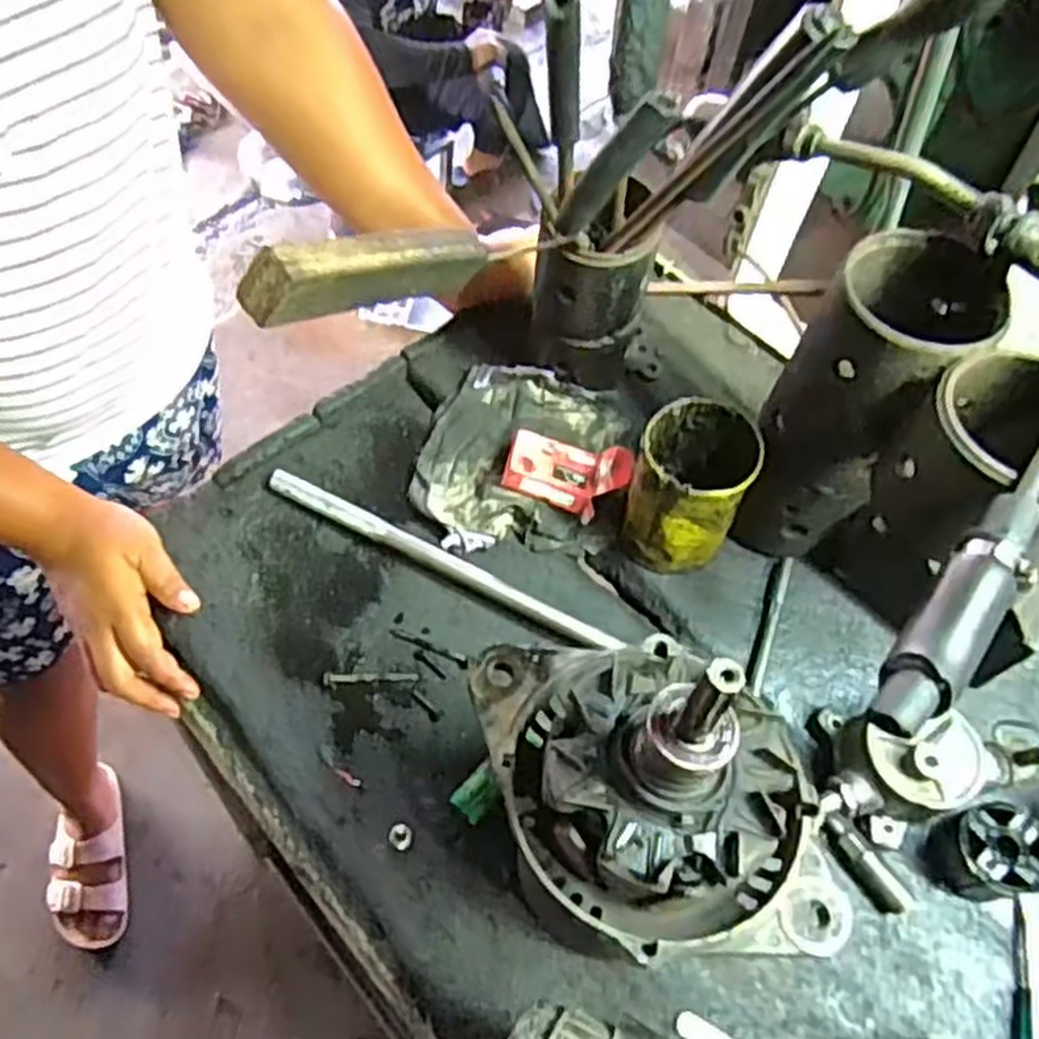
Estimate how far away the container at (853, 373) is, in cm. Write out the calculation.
Edges: (957, 241), (768, 556)
Real span ≈ 23.6 cm
Span in pixels = sqrt((957 - 768)^2 + (556 - 241)^2) = 367 px
Focal length ≈ 880 px
Distance = focal length * real span / span in pixels = 880 * 23.6 / 367 = 56.6 cm
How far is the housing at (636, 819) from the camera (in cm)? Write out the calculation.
Edges: (470, 665), (844, 944)
Real span ≈ 20.1 cm
Span in pixels = sqrt((844 - 470)^2 + (944 - 665)^2) = 467 px
Distance = focal length * real span / span in pixels = 880 * 20.1 / 467 = 37.9 cm
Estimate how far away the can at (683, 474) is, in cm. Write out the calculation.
Edges: (726, 404), (644, 568)
Real span ≈ 12.6 cm
Span in pixels = sqrt((726 - 644)^2 + (568 - 404)^2) = 183 px
Distance = focal length * real span / span in pixels = 880 * 12.6 / 183 = 60.6 cm
